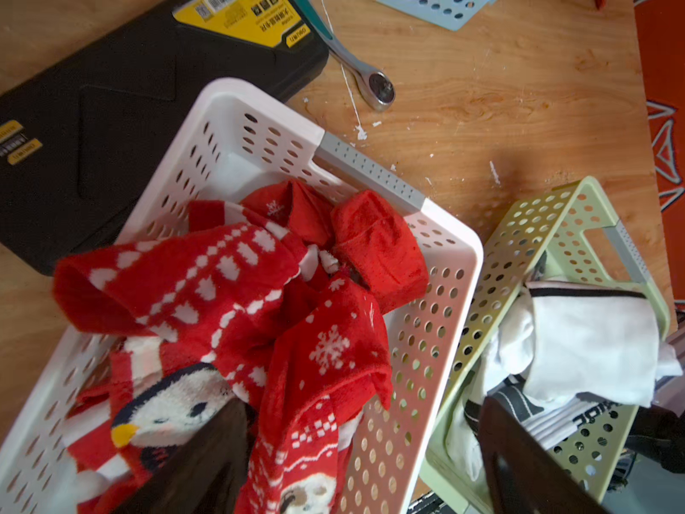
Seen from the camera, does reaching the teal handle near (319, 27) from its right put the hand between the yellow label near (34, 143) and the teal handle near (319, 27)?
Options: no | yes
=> no
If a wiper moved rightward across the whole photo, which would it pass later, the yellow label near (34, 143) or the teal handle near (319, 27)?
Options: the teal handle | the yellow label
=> the teal handle
